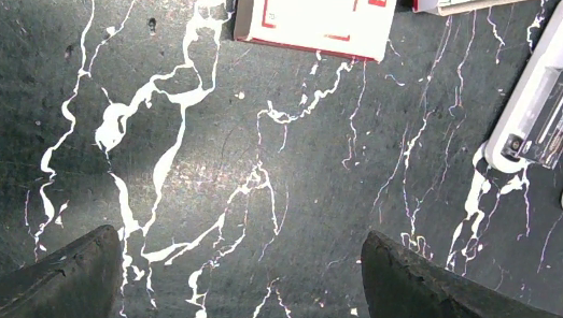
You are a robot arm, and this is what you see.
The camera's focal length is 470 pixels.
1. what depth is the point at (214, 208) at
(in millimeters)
219 mm or so.
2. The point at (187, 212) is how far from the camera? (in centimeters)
About 21.4 cm.
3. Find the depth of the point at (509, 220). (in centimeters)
Roughly 31.7 cm.
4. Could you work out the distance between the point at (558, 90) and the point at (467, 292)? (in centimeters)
approx 21.7 cm
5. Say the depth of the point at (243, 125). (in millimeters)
Its depth is about 215 mm.
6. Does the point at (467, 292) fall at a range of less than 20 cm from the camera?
Yes
